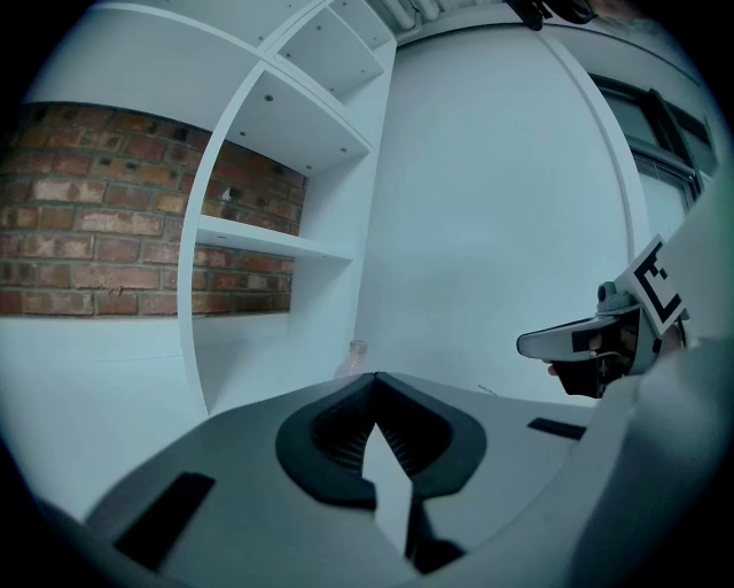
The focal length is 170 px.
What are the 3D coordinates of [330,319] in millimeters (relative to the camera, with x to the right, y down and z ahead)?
(-85, 63, 377)

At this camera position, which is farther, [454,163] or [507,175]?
[454,163]

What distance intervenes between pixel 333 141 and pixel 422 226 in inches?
16.75

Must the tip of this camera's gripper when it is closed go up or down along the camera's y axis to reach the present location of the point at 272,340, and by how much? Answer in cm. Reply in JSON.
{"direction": "down", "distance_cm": 7.7}

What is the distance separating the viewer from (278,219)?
0.478m

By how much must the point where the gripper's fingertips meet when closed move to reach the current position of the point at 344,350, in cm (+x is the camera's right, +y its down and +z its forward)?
(-6.1, 7.6, 25.3)

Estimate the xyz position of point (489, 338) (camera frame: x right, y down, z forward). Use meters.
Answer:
(0.384, 0.150, 0.480)

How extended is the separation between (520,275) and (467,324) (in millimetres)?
230

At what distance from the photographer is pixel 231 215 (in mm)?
366

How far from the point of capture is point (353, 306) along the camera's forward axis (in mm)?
362

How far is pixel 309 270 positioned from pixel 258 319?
0.189m

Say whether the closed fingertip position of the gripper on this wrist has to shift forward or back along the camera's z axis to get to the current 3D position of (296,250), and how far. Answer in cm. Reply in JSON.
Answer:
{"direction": "forward", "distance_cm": 17.2}

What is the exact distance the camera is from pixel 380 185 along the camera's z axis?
0.714m

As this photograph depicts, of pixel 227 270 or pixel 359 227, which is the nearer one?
pixel 359 227

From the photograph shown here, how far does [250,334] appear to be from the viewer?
1.267ft

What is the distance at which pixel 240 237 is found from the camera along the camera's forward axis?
0.176m

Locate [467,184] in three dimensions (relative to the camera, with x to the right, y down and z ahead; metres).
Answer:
(0.351, -0.384, 0.512)

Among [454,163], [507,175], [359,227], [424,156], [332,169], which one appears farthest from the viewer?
[424,156]

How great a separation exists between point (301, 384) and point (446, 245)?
584mm

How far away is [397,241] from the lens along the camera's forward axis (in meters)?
0.667

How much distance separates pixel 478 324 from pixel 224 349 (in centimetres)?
70.1

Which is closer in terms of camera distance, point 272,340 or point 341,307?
point 341,307

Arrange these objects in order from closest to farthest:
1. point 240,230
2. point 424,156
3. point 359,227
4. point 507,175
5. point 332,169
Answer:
point 240,230 → point 359,227 → point 332,169 → point 507,175 → point 424,156

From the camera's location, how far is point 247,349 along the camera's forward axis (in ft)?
1.104

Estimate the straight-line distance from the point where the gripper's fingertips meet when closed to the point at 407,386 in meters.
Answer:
0.029

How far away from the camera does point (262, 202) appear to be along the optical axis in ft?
1.395

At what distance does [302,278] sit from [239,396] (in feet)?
1.006
